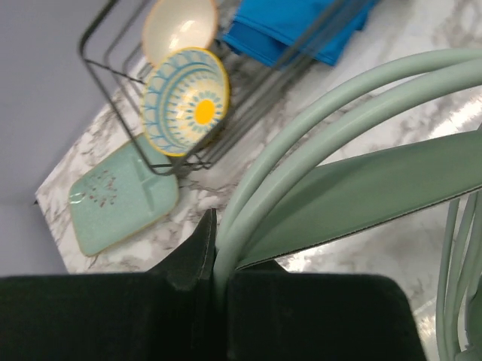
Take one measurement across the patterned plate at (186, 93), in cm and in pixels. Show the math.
Actual span ~ 12.2 cm
Edge pixels: (146, 136), (220, 62)
Apparent span = sqrt((220 - 146)**2 + (136 - 62)**2) = 105 px
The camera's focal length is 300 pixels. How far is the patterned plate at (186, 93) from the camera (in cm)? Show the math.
Depth = focal length * actual span / apparent span = 300 * 12.2 / 105 = 34.9 cm
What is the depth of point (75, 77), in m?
0.47
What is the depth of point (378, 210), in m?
0.08
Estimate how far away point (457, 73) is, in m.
0.07
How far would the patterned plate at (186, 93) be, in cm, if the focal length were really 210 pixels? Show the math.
Depth = focal length * actual span / apparent span = 210 * 12.2 / 105 = 24.4 cm
